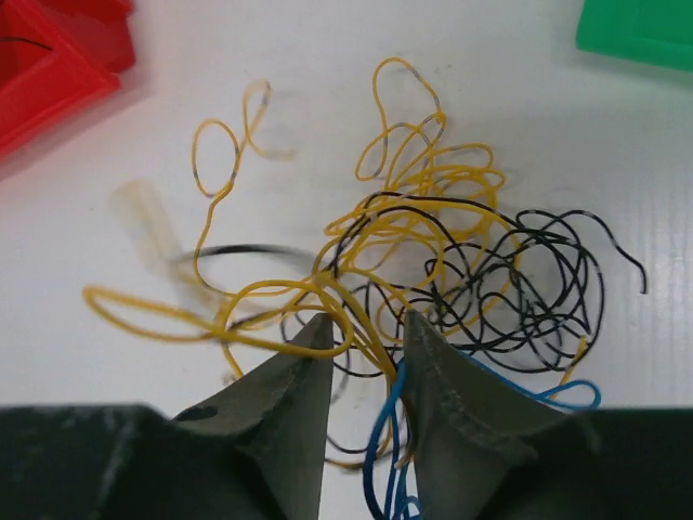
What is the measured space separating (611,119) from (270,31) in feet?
0.54

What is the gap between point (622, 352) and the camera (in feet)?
0.56

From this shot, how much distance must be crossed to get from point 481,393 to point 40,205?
343 millimetres

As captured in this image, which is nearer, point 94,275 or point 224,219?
point 224,219

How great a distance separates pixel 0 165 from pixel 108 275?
13.2 cm

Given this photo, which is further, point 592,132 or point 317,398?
point 592,132

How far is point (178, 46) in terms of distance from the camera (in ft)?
0.86

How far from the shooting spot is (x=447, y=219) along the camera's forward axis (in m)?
0.19

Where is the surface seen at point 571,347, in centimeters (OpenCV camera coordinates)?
(8.9, 3.4, 17.8)

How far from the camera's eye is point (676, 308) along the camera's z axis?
161mm

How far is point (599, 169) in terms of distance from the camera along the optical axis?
0.561ft

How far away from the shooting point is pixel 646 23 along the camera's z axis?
0.430ft

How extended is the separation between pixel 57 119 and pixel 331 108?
16.4 centimetres

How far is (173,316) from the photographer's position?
27.0 centimetres

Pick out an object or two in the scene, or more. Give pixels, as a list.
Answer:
- tangled cables (432,233)
- pale strand (148,221)

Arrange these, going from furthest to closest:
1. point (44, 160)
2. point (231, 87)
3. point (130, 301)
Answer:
1. point (44, 160)
2. point (130, 301)
3. point (231, 87)

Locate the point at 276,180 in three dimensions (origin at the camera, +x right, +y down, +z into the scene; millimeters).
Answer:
(-35, -40, 237)

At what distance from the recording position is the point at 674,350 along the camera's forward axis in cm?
16.2
